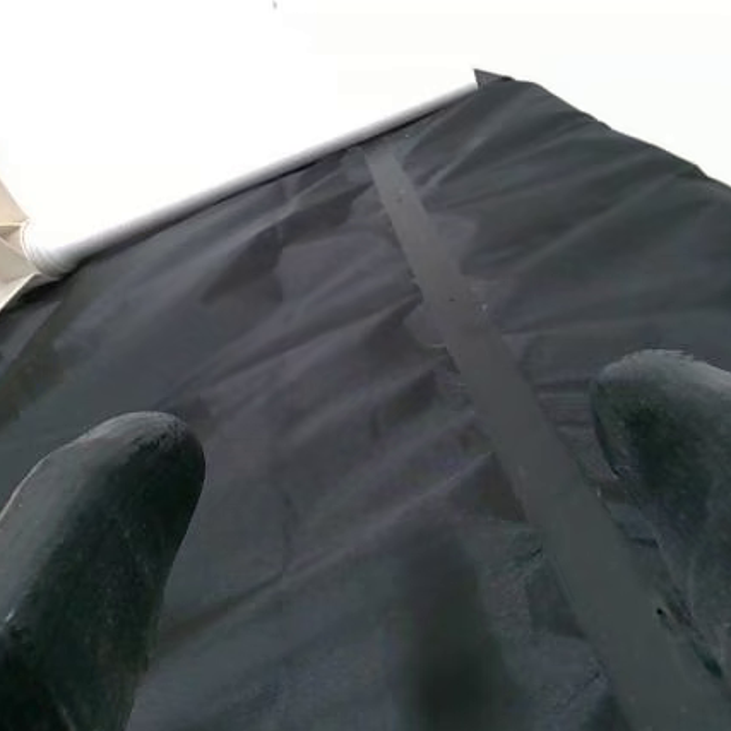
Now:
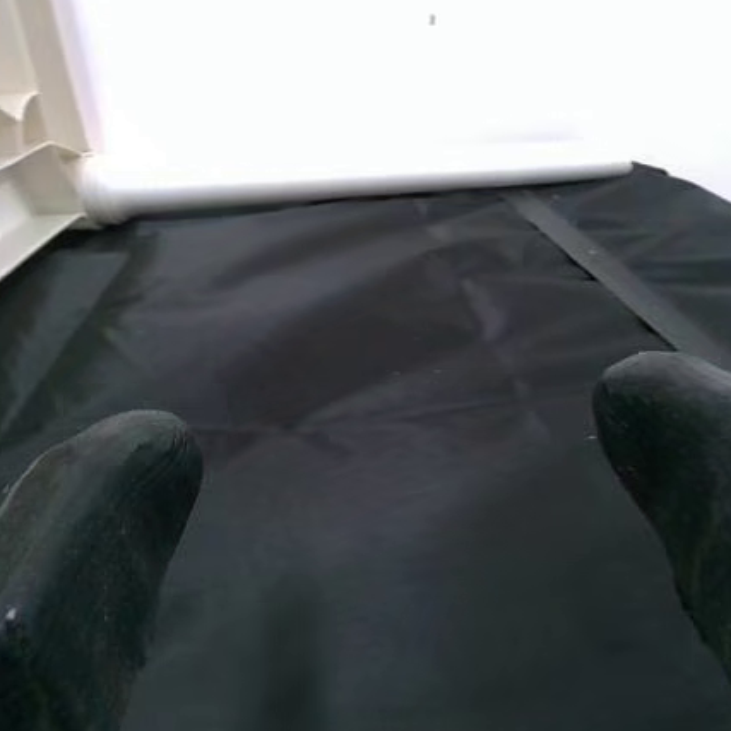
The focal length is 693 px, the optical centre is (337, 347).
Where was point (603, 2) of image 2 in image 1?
out of view
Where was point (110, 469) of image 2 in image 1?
on the gripper
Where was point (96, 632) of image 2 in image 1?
on the gripper
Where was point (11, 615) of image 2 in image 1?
on the gripper
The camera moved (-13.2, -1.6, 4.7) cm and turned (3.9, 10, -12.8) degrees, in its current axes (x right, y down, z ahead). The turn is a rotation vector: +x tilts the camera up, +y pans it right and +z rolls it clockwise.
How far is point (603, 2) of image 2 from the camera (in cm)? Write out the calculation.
In image 1: out of view, so can't triangulate
Depth by eye ≈ 48.4 cm
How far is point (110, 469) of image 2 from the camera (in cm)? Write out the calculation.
In image 1: it moves with the camera, so can't triangulate
Depth by eye ≈ 7.9 cm
